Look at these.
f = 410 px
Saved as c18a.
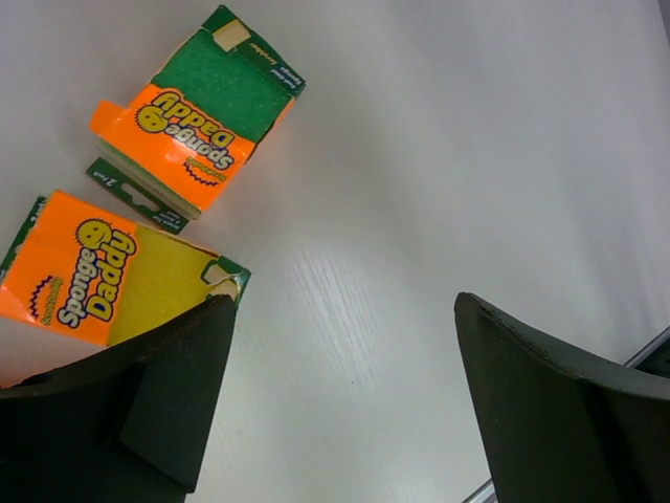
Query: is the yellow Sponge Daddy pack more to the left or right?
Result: Left.
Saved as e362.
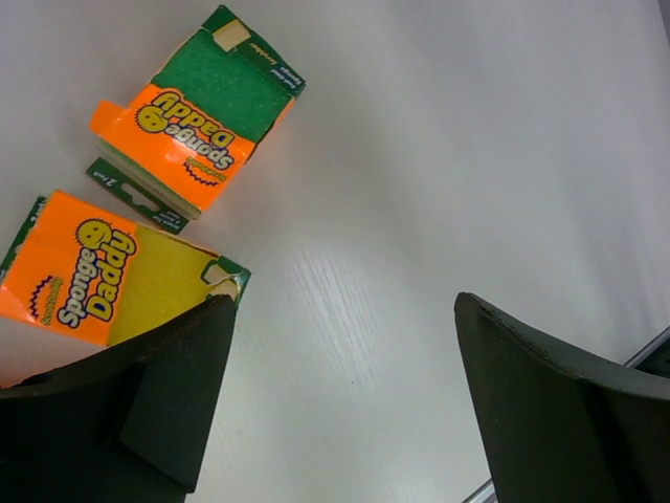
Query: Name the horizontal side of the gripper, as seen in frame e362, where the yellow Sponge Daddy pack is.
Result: Left.
